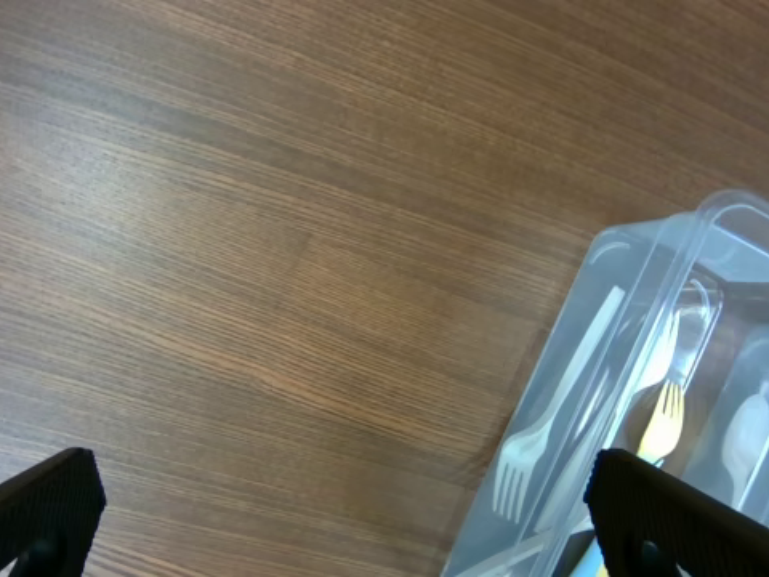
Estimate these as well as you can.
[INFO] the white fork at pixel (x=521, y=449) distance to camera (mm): 346
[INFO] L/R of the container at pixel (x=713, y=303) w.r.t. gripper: right
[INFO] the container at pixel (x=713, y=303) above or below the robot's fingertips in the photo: above
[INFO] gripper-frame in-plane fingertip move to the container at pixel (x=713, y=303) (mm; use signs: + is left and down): [-251, 93]
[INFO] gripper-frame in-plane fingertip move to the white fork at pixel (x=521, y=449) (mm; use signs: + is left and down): [-114, 176]
